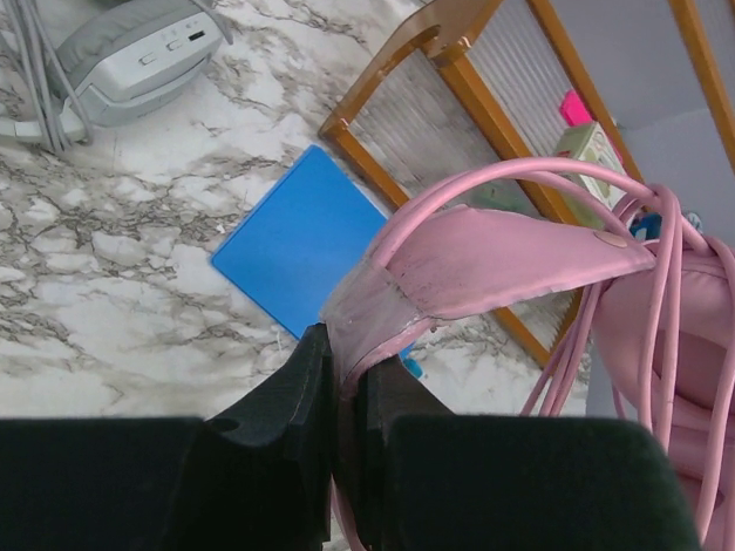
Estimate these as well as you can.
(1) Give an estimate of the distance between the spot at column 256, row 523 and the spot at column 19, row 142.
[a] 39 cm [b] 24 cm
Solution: [a]
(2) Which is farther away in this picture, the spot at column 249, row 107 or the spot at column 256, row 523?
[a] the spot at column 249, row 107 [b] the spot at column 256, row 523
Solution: [a]
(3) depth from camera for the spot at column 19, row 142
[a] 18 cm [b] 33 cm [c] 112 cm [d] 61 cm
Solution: [b]
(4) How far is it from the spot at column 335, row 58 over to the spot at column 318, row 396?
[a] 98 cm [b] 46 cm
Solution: [b]
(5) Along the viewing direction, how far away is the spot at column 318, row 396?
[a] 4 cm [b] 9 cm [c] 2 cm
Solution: [b]
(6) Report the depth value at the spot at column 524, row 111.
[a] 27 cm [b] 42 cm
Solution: [b]
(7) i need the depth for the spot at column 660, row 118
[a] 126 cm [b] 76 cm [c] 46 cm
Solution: [b]
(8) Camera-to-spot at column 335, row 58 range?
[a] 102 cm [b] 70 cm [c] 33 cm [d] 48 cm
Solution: [d]
